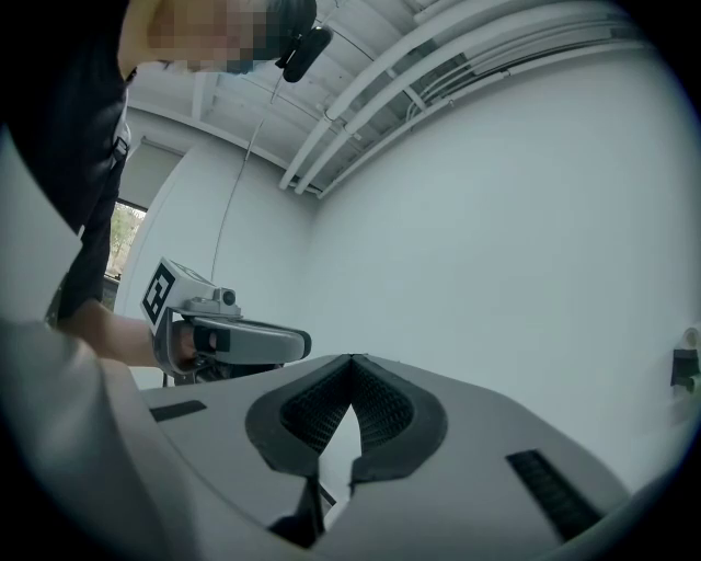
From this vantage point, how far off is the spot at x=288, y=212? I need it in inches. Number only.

64.4

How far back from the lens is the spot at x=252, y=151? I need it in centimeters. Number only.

131.1

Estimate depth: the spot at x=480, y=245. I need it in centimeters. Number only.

50.5

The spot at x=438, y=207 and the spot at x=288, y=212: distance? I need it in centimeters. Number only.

148.8

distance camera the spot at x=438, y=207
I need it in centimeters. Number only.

67.8

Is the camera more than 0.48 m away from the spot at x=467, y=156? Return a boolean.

True

